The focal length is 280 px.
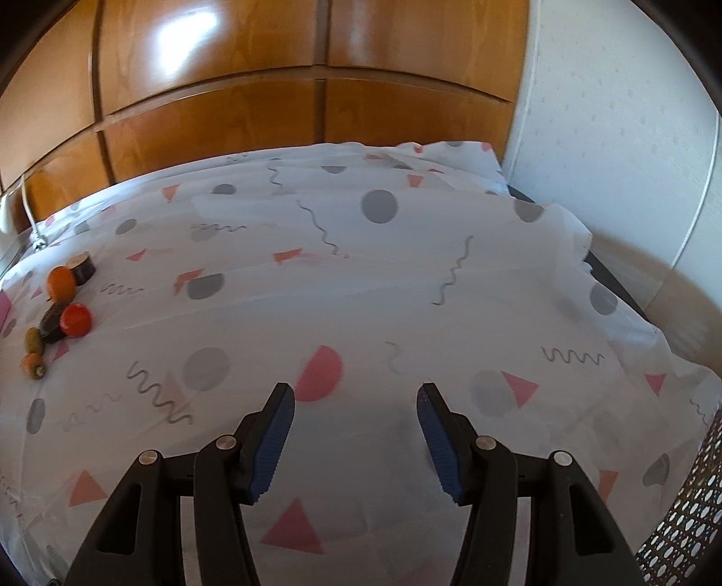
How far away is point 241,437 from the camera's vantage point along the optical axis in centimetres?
7.8

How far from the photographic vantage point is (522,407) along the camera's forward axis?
13.3cm

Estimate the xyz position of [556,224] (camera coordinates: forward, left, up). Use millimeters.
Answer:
(192, -183, 81)

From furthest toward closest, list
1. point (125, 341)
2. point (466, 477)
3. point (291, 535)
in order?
point (125, 341), point (291, 535), point (466, 477)

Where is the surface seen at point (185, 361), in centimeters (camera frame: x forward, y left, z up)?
(14.4, 10.2, -2.8)

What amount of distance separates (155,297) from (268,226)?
0.418 feet

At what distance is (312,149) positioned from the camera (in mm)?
381

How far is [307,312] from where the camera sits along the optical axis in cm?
17.5

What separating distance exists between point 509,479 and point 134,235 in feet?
1.229

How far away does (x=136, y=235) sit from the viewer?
0.784 feet

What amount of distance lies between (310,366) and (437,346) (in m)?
0.076

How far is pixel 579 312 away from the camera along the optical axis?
0.188m

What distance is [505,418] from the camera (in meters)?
0.129

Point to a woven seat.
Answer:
[686, 519]

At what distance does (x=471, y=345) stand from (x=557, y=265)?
133 millimetres

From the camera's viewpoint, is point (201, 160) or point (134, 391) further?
point (201, 160)

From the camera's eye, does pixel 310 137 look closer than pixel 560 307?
No

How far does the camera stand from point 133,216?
0.843ft
